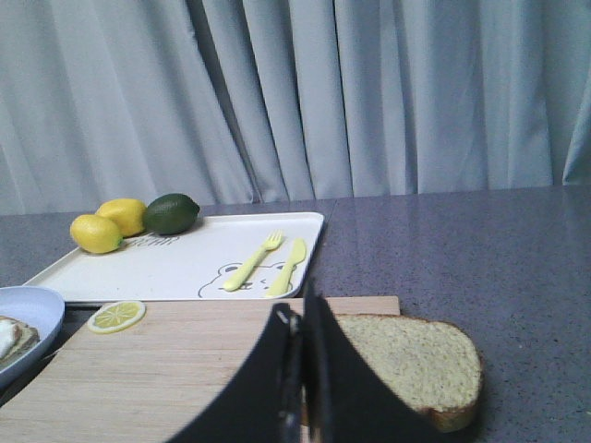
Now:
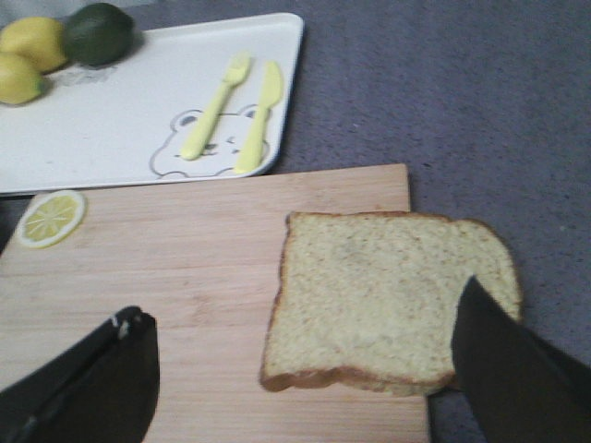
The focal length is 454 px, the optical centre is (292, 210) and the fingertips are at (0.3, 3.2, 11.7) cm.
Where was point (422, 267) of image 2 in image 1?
[407, 346]
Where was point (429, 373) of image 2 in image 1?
[410, 406]
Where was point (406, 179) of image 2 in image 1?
[398, 305]
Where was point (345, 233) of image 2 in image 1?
[349, 325]
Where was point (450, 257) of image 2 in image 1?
[428, 342]
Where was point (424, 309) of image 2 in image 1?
[407, 370]
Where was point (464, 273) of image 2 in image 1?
[438, 351]
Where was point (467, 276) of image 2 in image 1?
[441, 353]
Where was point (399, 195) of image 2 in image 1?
[392, 312]
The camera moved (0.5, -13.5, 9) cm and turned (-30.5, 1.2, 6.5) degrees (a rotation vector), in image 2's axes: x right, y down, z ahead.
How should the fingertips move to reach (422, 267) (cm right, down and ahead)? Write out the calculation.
Match in image 1: (407, 346)
Lens distortion: small
Corrected for the turn = (407, 346) rotated by (30.5, -1.2, -6.5) degrees = (397, 85)
Parallax in y = 85 - 267 = -182 px
Pixels from centre = 85 - 210 = -125 px
Depth = (focal length * move down - pixels from centre * move ahead) / parallax = (454 * (-13.5) - (-125) * 9) / (-182) = (-6129 - (-1125)) / (-182) = -5004 / (-182) = 27.5 cm
Right of the camera = (x - centre x) * depth / focal length = (422 - 292) * 27.5 / 454 = 7.9 cm
Down from the camera = (y - centre y) * depth / focal length = (267 - 210) * 27.5 / 454 = 3.5 cm
Offset = (right, down, depth) - fingertips = (7.9, 3.5, 27.5) - (0.3, 3.2, 11.7) = (7.6, 0.3, 15.8) cm
Would the fingertips close on that exact spot? no
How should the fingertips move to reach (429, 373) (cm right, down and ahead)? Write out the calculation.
Match in image 1: (410, 406)
Lens distortion: small
Corrected for the turn = (410, 406) rotated by (30.5, -1.2, -6.5) degrees = (399, 140)
Parallax in y = 140 - 373 = -233 px
Pixels from centre = 140 - 210 = -70 px
Depth = (focal length * move down - pixels from centre * move ahead) / parallax = (454 * (-13.5) - (-70) * 9) / (-233) = (-6129 - (-630)) / (-233) = -5499 / (-233) = 23.6 cm
Right of the camera = (x - centre x) * depth / focal length = (429 - 292) * 23.6 / 454 = 7.1 cm
Down from the camera = (y - centre y) * depth / focal length = (373 - 210) * 23.6 / 454 = 8.5 cm
Offset = (right, down, depth) - fingertips = (7.1, 8.5, 23.6) - (0.3, 3.2, 11.7) = (6.8, 5.3, 11.9) cm
Would the fingertips close on that exact spot? no
